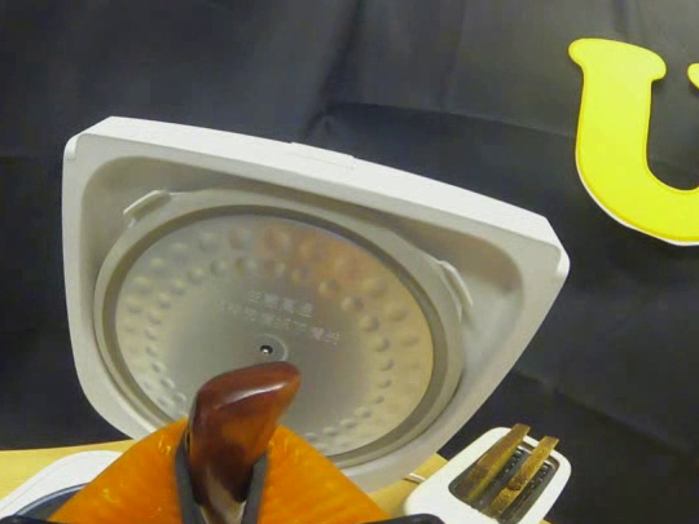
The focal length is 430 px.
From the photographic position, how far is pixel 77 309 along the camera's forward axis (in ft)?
0.665

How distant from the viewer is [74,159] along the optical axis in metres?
0.158

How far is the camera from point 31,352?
2.567 ft

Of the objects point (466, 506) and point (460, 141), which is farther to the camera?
point (460, 141)

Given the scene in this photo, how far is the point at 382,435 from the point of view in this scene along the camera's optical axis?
0.222 meters

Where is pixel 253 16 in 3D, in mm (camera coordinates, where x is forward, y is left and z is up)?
(729, 162, 596)

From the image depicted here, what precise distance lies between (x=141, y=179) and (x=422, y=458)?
0.231 meters

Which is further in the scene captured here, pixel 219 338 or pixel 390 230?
pixel 219 338

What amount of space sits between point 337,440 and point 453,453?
0.494 metres

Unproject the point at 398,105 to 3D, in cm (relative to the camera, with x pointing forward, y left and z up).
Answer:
(66.6, -9.9, 29.6)

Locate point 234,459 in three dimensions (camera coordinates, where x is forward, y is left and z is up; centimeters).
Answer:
(10.0, 2.7, -6.3)

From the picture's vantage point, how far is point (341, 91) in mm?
710

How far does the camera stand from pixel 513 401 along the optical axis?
568mm

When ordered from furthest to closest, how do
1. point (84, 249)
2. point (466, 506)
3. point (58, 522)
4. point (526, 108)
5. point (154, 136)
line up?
1. point (526, 108)
2. point (466, 506)
3. point (84, 249)
4. point (154, 136)
5. point (58, 522)

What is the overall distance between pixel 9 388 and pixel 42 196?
0.570 m

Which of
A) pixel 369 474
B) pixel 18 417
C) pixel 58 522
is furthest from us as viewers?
pixel 18 417

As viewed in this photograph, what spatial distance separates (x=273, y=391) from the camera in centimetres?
10.2

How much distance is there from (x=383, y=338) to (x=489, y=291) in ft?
0.186

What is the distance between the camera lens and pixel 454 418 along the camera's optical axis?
0.666 ft

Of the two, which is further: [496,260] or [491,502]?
[491,502]

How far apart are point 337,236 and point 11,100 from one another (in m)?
0.810

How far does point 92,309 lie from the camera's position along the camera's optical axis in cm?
20.6

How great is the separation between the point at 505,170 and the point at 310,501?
624 millimetres
